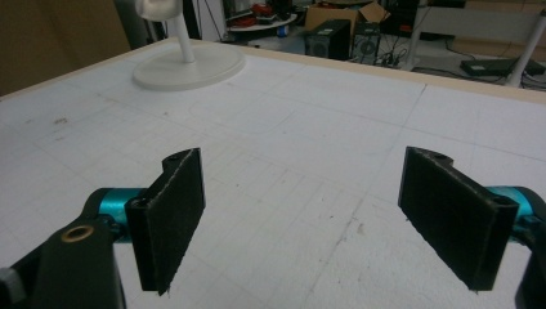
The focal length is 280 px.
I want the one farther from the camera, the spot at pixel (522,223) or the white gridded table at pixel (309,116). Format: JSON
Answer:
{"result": "white gridded table at pixel (309,116)"}
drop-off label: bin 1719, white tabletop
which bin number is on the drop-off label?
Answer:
The drop-off label says bin 1719.
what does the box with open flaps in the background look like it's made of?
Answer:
brown cardboard
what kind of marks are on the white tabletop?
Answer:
faint grid lines and scuffs
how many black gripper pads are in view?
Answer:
There are two black gripper pads.
